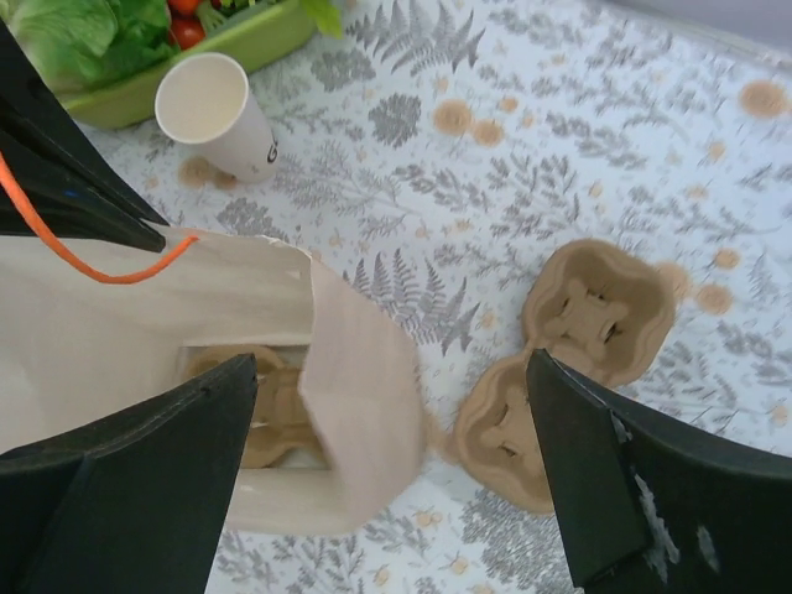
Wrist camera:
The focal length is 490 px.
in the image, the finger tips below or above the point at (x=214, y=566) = Above.
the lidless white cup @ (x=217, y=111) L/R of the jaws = Left.
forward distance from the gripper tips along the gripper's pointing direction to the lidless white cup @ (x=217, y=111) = 0.366 m.
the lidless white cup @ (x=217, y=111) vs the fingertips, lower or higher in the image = Higher.
